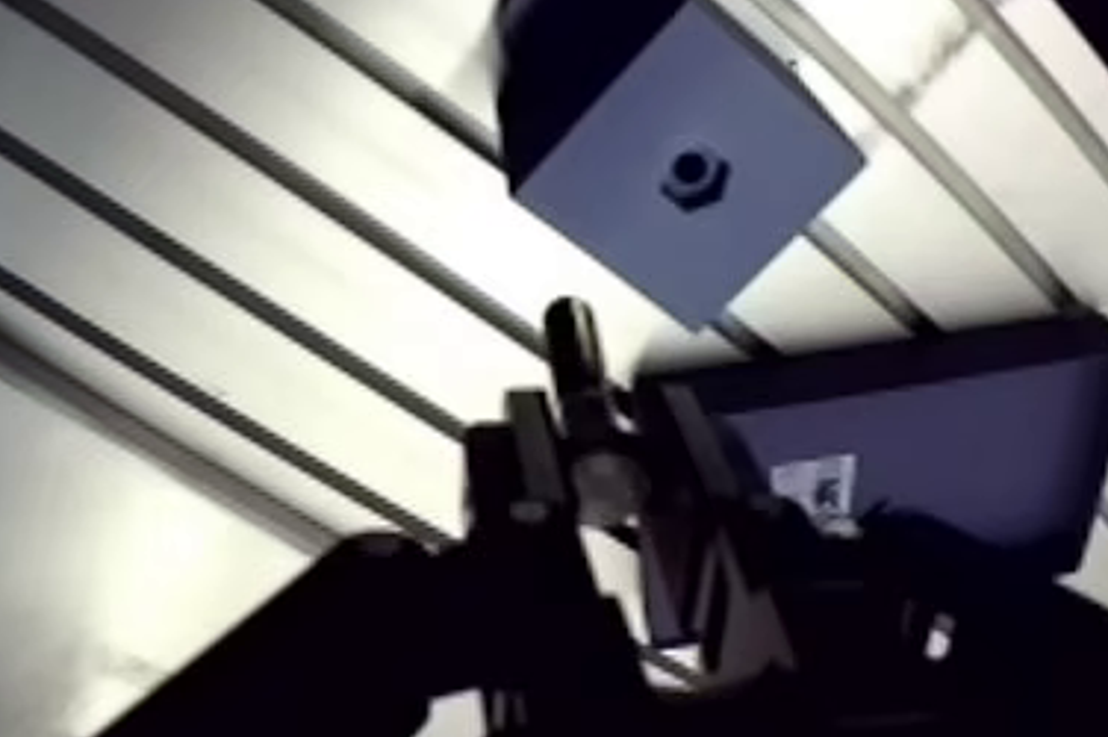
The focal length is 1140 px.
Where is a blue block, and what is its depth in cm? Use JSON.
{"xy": [673, 125], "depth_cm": 29.7}
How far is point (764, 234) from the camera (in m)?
0.314
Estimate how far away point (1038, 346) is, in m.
0.394
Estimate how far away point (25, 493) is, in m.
0.451
